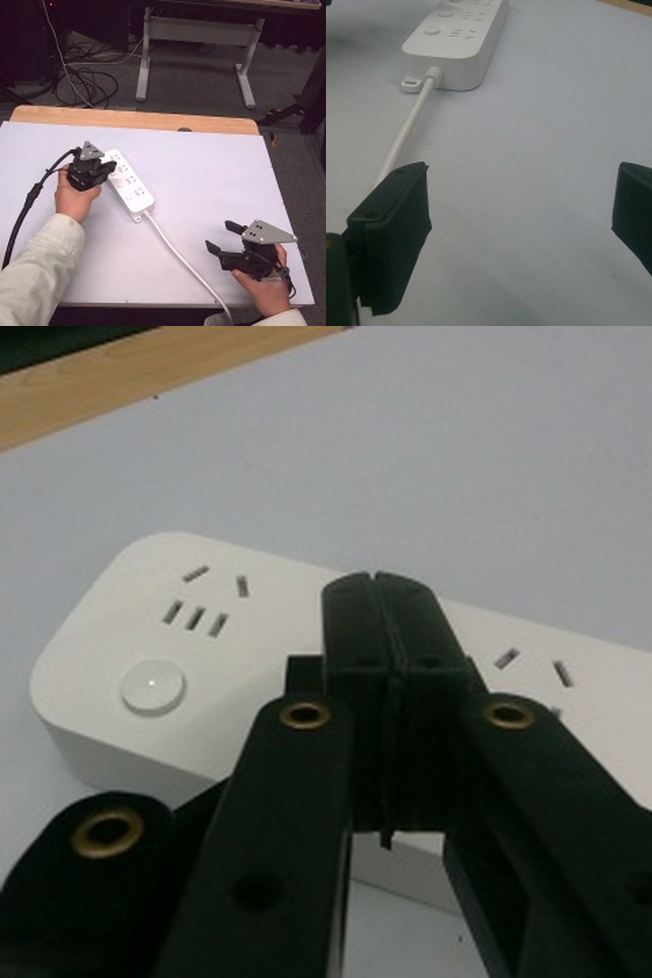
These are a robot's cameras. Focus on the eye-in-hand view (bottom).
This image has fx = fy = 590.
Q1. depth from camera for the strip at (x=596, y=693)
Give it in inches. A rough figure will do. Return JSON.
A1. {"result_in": 6}

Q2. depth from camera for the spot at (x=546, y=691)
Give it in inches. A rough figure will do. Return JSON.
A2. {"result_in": 6}

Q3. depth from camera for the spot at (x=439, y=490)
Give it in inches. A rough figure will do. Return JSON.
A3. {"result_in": 9}

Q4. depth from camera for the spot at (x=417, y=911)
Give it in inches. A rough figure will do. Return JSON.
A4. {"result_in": 5}

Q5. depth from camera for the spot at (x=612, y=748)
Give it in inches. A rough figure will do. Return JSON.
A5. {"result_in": 5}

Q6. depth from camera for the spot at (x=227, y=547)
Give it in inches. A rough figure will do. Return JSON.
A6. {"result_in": 7}

